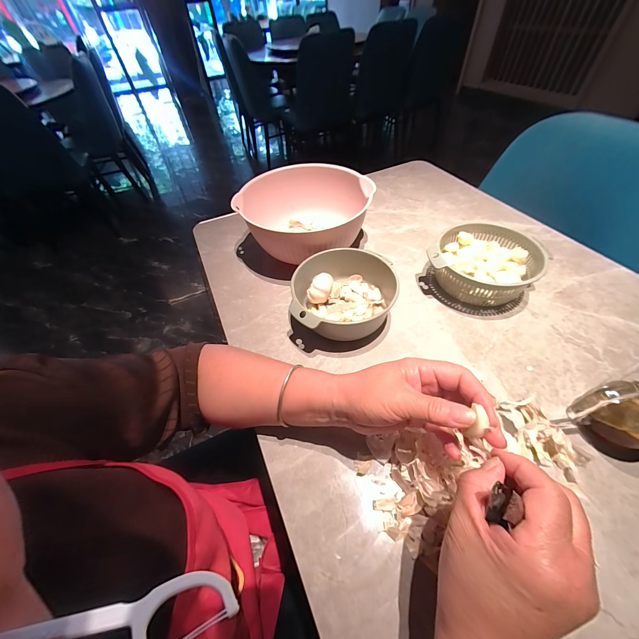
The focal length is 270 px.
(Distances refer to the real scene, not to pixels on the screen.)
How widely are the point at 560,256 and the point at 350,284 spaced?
40.5 cm

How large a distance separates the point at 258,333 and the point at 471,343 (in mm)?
338

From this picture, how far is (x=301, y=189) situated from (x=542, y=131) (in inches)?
22.51

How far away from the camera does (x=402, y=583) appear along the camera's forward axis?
0.257 metres

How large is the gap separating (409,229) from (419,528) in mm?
544

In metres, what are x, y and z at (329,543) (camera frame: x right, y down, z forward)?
(0.011, 0.231, 0.279)

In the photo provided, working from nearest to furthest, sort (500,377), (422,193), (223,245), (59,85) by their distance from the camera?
(500,377) < (223,245) < (422,193) < (59,85)

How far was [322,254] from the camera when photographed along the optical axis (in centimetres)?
46.9

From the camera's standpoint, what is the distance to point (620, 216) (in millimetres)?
565

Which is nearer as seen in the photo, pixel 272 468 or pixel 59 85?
pixel 272 468

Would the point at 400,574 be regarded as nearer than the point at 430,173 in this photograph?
Yes

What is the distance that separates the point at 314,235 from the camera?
0.445 meters

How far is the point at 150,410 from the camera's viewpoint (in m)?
0.288

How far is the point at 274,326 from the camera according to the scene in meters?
0.462

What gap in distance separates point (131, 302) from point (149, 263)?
1.163ft

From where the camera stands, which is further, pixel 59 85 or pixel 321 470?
pixel 59 85

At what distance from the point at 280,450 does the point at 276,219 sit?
48.3cm

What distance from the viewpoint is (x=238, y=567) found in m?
0.382

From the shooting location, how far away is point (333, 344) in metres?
0.426

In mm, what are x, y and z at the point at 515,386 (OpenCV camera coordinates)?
(269, 91, 371)

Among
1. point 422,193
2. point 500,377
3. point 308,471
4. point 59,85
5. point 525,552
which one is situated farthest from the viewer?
point 59,85

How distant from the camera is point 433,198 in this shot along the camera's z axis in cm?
68.2

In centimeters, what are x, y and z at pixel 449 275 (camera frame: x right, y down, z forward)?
(21.3, -7.2, 44.6)
